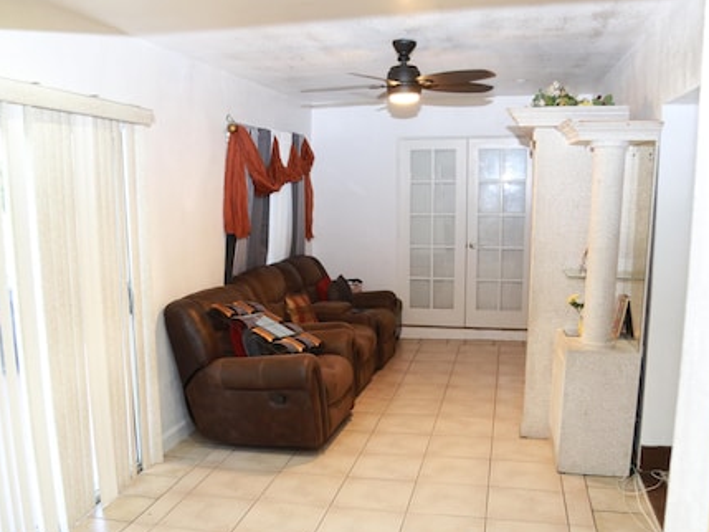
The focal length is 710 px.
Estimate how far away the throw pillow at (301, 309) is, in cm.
608.2
